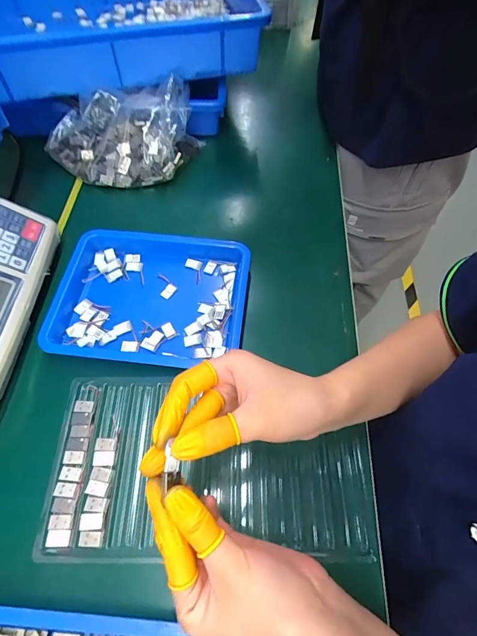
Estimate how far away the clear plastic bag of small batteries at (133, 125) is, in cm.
51.8
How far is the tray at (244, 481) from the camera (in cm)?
34.7
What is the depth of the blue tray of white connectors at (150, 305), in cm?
42.4
